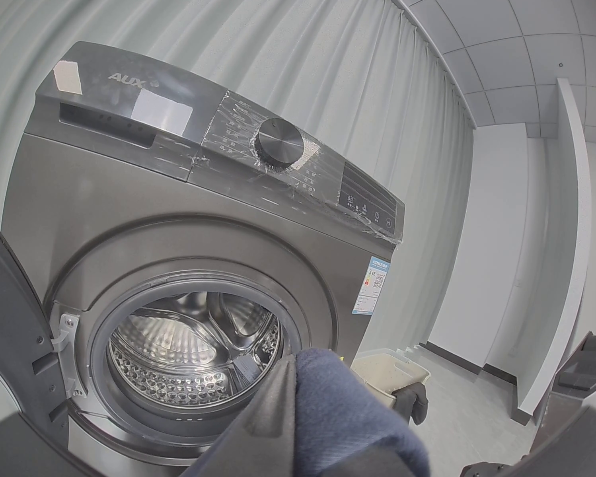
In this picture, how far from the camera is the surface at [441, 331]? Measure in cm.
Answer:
192 cm
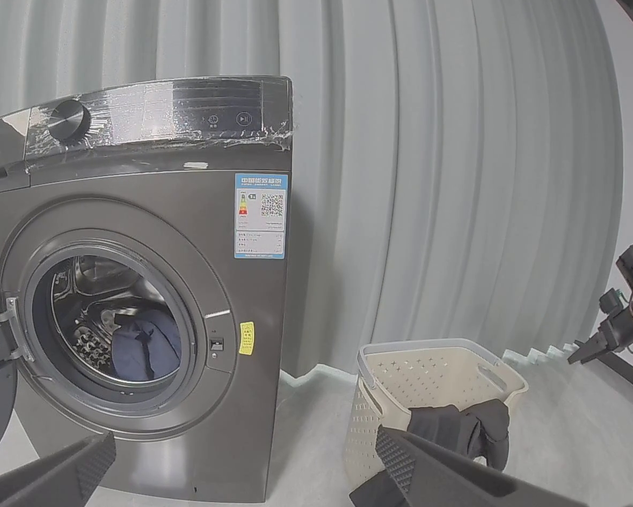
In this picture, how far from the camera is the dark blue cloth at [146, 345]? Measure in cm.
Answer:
57 cm
